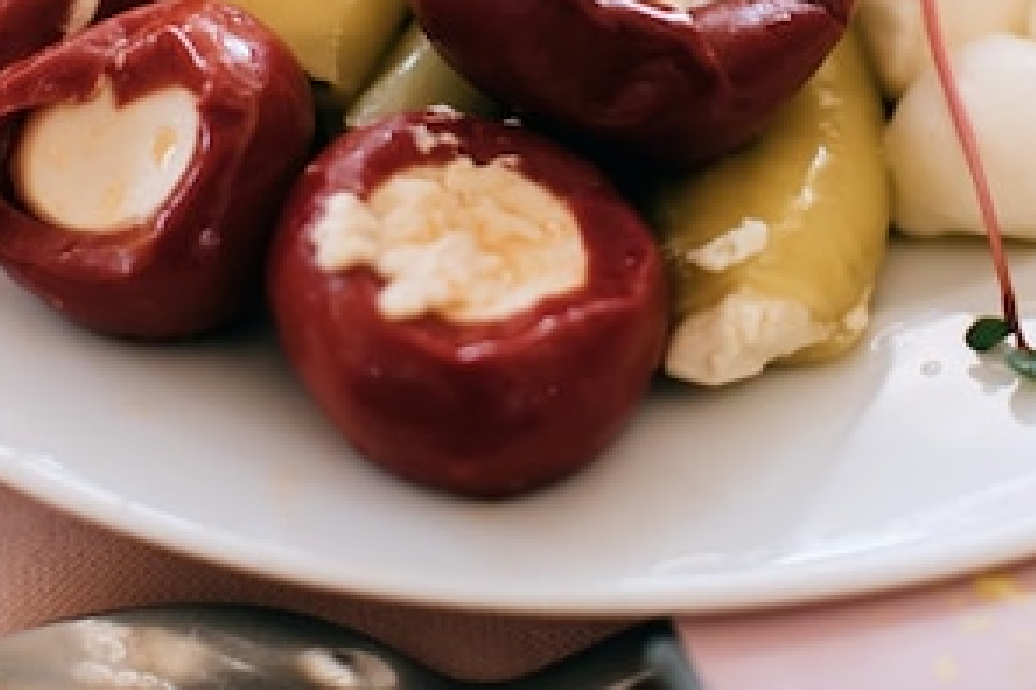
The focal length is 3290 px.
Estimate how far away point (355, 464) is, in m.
0.28
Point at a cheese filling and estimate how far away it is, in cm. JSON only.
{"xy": [456, 243], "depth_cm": 27.5}
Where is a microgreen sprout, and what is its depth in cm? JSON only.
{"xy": [985, 204], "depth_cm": 29.5}
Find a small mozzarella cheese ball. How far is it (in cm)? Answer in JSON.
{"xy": [1016, 148], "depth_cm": 29.6}
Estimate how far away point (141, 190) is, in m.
0.28
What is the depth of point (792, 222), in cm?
28.8
